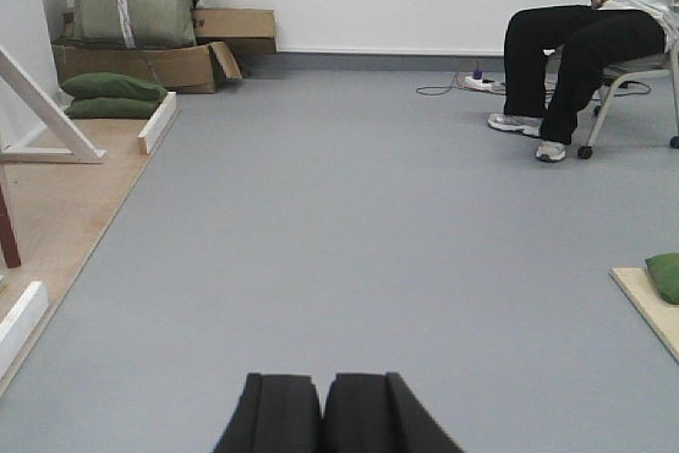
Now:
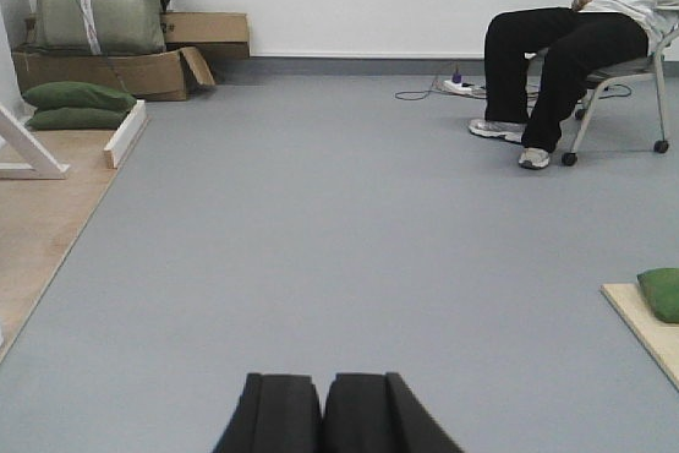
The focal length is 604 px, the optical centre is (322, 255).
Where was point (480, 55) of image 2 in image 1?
[500, 52]
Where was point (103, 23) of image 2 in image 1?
[137, 18]
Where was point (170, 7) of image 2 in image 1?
[200, 3]
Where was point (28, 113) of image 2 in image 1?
[66, 102]
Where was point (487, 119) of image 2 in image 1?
[506, 113]
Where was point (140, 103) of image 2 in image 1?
[171, 94]
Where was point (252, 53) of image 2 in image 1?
[279, 48]
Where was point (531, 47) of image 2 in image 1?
[550, 43]
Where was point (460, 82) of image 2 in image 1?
[481, 78]
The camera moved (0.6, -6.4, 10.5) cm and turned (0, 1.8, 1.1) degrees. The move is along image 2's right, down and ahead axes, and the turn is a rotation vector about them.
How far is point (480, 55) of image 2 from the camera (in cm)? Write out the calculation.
Match in image 1: (500, 52)
Lens distortion: small
Without the rotation = (500, 52) rotated by (0, -1.8, -1.1) degrees = (476, 51)
Shift in x = 476 - 480 = -4 px, too small to triangulate
Estimated depth ~ 378.3 cm
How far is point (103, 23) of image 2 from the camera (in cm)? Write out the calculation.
Match in image 1: (137, 18)
Lens distortion: small
Without the rotation = (137, 18) rotated by (0, -1.8, -1.1) degrees = (111, 19)
Shift in x = 111 - 103 = 8 px, too small to triangulate
Estimated depth ~ 303.6 cm
